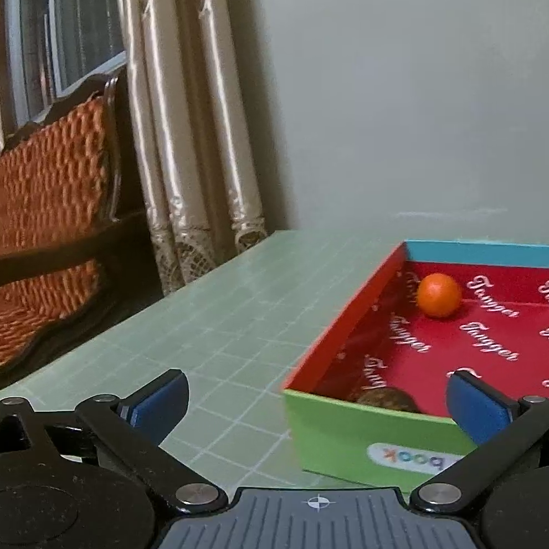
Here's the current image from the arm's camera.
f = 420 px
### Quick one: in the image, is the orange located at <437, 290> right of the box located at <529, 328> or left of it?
left

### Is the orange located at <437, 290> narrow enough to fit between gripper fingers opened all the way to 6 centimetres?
yes

